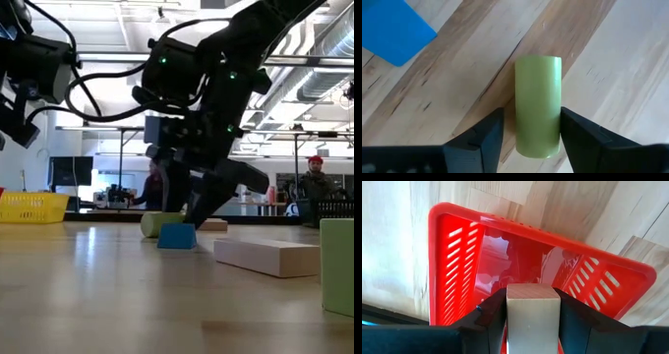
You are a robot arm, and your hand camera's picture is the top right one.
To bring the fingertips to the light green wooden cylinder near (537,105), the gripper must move 0.1 centimeters to the right, 1.3 centimeters up and 1.4 centimeters back.
